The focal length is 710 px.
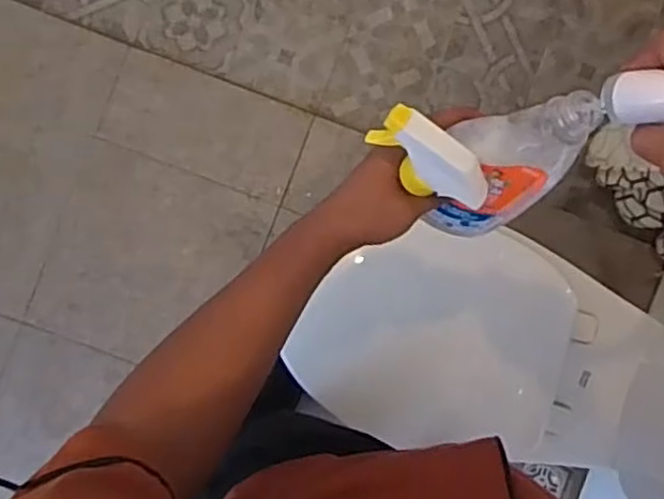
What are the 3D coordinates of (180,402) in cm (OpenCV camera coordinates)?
(-9.7, 9.8, 45.4)

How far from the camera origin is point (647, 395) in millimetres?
1043

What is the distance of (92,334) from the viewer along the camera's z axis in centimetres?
140.1

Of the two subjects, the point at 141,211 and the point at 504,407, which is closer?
the point at 504,407

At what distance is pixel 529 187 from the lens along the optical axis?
0.505 m

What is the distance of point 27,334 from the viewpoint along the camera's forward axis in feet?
4.583

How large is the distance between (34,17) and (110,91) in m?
0.210

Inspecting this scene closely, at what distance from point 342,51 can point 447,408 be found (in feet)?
2.522

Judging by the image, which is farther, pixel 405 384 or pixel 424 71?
pixel 424 71

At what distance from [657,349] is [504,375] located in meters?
0.238

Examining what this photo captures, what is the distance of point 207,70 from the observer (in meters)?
1.428

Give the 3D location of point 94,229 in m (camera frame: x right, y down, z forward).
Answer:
(-0.472, -0.039, 1.410)

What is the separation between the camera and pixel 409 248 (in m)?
1.010

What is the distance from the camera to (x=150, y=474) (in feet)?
1.287

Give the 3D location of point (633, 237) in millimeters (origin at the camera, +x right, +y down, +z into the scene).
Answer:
(609, -25, 1426)

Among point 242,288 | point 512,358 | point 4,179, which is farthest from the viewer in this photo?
point 4,179

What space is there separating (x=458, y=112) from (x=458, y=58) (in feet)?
3.239

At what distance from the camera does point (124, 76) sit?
4.652ft

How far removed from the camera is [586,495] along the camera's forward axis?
4.583 feet

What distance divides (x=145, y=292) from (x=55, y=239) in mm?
206

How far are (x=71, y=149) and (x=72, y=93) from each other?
0.372 ft

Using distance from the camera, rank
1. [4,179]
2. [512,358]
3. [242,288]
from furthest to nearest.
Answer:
[4,179]
[512,358]
[242,288]

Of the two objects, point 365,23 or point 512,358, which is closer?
point 512,358
